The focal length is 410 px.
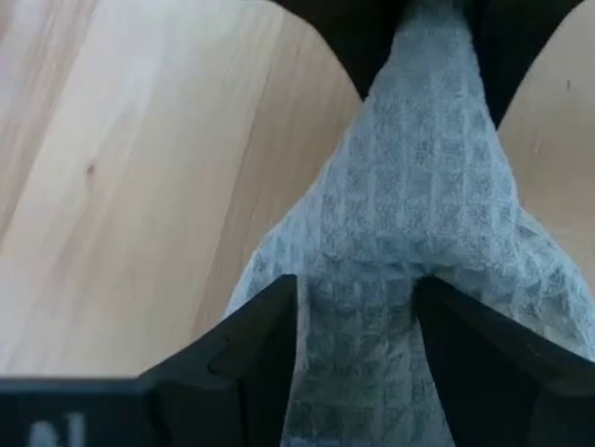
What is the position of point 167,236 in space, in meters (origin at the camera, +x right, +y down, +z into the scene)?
(-0.048, 0.005, 0.159)

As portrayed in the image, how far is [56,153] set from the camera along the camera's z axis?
0.598 ft

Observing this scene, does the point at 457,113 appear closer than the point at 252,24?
Yes

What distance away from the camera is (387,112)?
0.106m

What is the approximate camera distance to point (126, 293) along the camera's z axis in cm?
15.7

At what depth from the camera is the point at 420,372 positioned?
0.108 meters

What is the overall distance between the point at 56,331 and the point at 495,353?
6.15 inches

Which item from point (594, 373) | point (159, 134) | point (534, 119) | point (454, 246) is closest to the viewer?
point (594, 373)

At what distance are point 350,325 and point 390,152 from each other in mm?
46

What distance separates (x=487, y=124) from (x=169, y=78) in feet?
0.425

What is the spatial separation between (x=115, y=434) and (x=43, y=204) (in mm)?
168

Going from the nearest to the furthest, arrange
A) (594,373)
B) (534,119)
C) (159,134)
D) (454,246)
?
(594,373) → (454,246) → (534,119) → (159,134)

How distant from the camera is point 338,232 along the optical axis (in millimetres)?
105

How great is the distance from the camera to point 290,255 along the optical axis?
0.115 m

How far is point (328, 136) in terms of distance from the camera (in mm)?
152

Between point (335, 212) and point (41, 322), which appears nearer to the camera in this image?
point (335, 212)

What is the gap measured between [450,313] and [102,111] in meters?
0.165

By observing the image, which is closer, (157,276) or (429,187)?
(429,187)

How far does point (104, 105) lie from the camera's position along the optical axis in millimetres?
182

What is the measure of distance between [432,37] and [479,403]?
85 mm

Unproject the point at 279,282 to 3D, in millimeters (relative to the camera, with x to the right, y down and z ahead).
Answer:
(-4, 13, 96)

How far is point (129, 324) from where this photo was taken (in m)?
0.154

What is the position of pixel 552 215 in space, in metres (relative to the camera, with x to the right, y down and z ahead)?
(0.081, -0.002, 0.126)
